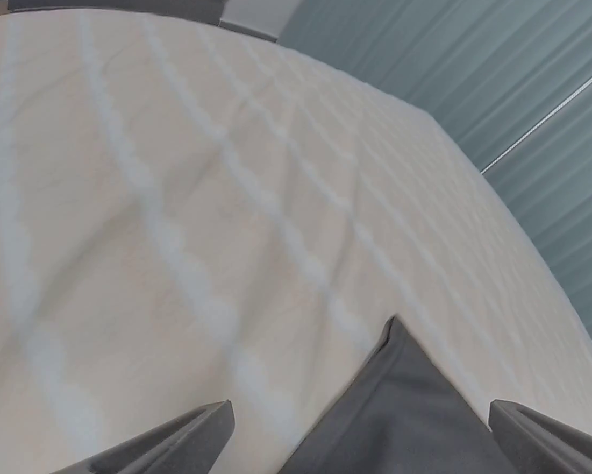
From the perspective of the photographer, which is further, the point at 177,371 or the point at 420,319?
the point at 420,319

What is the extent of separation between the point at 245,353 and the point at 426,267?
0.213m

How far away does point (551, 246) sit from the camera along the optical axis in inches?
39.69

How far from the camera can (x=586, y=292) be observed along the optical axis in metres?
0.902

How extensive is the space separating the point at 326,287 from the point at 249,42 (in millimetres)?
434

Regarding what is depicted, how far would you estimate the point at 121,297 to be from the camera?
12.2cm

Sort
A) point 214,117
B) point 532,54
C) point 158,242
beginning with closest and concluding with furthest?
point 158,242 < point 214,117 < point 532,54

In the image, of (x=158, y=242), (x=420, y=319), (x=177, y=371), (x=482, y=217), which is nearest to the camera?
(x=177, y=371)

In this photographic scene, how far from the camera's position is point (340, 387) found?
14.3cm

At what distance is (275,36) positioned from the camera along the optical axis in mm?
1911

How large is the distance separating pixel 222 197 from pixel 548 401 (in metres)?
0.466

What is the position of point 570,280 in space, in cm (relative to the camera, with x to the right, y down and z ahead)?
(135.8, 18.0, 95.9)

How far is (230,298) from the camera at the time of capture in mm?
149

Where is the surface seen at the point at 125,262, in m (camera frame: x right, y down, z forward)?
(-0.086, 0.011, 0.133)

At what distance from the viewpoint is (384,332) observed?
18.3cm

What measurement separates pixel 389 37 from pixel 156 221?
1767mm

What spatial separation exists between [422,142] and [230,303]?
612 millimetres

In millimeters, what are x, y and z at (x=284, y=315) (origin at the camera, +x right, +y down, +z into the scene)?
(-7, 45, 158)

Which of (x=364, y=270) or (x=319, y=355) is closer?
(x=319, y=355)

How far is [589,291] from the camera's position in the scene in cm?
89.1

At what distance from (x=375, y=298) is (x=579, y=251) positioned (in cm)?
146.8

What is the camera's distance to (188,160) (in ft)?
0.646

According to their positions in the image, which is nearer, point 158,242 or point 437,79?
point 158,242
